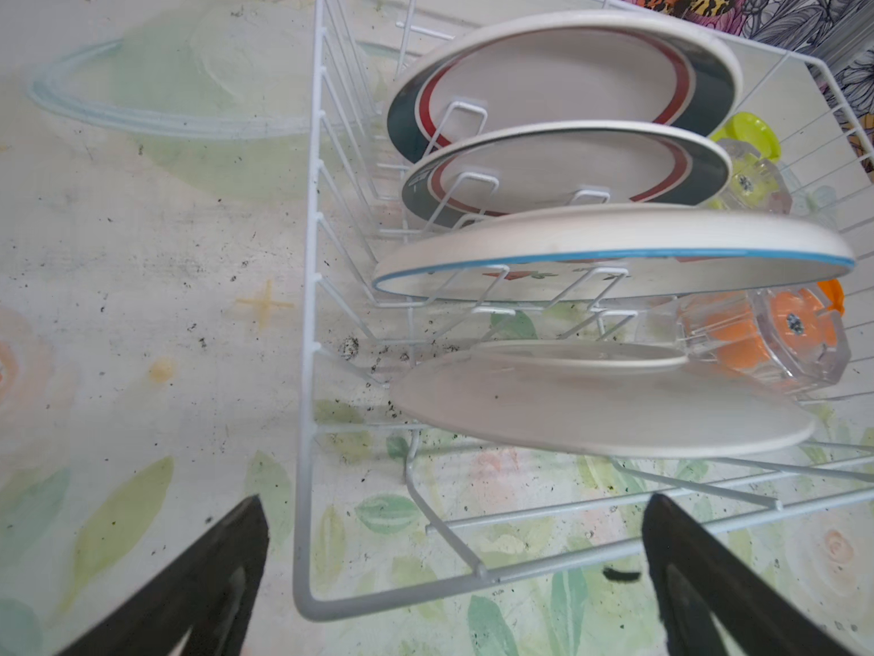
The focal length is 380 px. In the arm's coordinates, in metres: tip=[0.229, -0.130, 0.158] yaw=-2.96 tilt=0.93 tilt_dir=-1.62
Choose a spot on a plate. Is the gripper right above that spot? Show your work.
Plate: at (579, 63)
Spot straight below the gripper: (376, 504)
Gap right in the picture ≈ 0.070 m
Gap up in the picture ≈ 0.195 m
Picture right, in the arm's axes = (cos(yaw), sin(yaw)) = (cos(-2.96), sin(-2.96)) = (-0.984, -0.181)
Picture up, in the arm's axes = (-sin(yaw), cos(yaw)) = (0.181, -0.984)
Move = gap right × picture right + gap up × picture up = 0.070 × (-0.984, -0.181) + 0.195 × (0.181, -0.984) = (-0.034, -0.205) m
Goal = tip + move = (0.229, -0.130) + (-0.034, -0.205) = (0.195, -0.335) m
Length of the move = √((-0.034)² + (-0.205)²) = 0.208 m
Lined up (within 0.02 m)? 0.208 ≥ 0.02, so no
